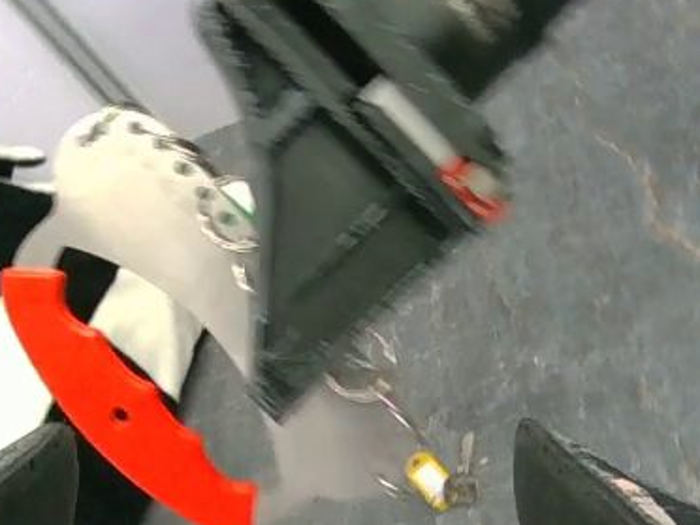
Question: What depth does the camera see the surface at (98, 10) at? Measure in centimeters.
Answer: 93.3 centimeters

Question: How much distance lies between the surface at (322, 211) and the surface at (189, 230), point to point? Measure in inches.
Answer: 1.7 inches

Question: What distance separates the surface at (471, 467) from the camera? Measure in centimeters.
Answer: 53.1 centimeters

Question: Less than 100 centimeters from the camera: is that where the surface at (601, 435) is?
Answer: Yep

